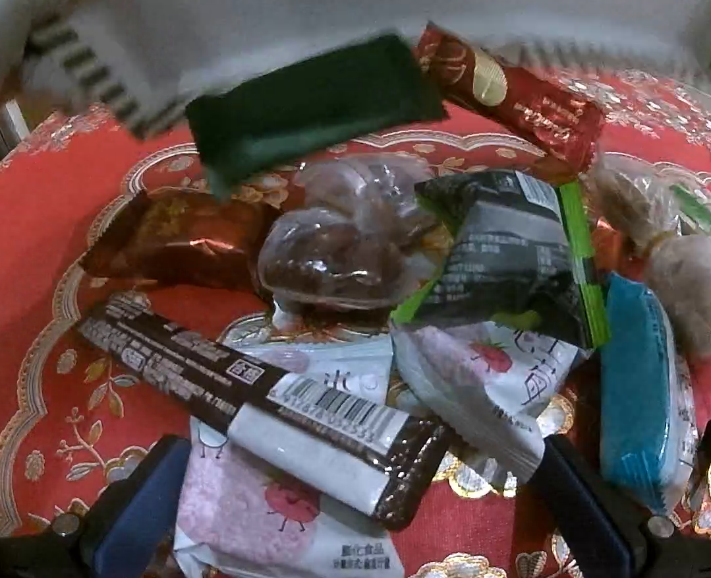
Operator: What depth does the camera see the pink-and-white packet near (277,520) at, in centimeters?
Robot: 8.5
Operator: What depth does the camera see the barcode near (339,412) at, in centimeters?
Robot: 9.3
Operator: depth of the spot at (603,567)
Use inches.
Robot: 2.2
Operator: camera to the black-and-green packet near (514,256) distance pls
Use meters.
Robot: 0.097
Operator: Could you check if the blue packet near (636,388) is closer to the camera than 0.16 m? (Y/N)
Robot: Y
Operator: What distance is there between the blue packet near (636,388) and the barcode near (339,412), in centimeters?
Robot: 8.6
